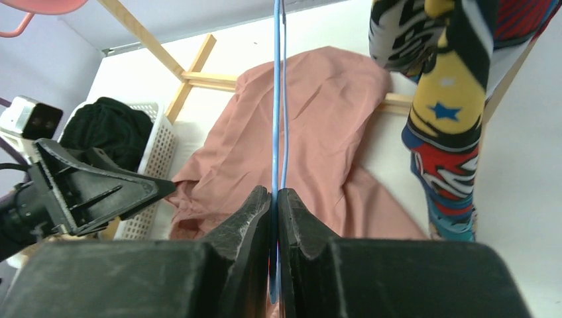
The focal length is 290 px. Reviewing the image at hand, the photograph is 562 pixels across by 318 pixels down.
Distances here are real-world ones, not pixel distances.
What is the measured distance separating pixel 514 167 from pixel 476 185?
55 mm

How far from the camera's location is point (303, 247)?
70 millimetres

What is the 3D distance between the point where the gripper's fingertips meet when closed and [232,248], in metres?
0.08

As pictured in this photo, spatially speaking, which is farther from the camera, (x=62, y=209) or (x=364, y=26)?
(x=364, y=26)

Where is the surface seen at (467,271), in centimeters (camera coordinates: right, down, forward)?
(2.1, 1.3, 3.1)

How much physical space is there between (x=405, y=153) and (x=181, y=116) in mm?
478

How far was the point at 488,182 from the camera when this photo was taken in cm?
40.0

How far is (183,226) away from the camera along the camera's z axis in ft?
1.58

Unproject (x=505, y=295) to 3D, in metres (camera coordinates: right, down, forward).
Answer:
(0.024, 0.015, 0.030)

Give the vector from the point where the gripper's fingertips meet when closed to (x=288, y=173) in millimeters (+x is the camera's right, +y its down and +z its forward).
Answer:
(19, 8, 334)

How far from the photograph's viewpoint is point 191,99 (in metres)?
0.67

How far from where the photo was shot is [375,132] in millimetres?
483

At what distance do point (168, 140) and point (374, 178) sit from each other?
403 millimetres

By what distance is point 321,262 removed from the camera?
4.2 centimetres

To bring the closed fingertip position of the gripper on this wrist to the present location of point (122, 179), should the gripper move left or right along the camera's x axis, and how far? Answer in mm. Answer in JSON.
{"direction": "left", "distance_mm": 159}

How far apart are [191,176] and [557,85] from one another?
609 millimetres

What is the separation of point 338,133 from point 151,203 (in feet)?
0.95

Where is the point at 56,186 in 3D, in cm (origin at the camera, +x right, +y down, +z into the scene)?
(-22.2, 2.9, 28.2)

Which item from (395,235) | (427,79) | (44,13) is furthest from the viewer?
(395,235)

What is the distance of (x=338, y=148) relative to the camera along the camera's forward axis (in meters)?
0.44

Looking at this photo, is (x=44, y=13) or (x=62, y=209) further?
(x=62, y=209)

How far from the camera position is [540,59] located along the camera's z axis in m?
0.44

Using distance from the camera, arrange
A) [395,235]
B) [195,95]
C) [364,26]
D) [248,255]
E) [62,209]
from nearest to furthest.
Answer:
[248,255] → [62,209] → [395,235] → [364,26] → [195,95]

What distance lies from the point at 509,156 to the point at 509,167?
1.7 centimetres

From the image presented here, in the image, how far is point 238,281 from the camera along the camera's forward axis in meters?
0.05

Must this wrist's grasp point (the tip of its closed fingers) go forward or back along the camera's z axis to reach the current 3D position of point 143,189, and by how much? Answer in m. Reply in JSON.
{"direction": "forward", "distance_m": 0.149}

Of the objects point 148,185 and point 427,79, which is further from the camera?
point 148,185
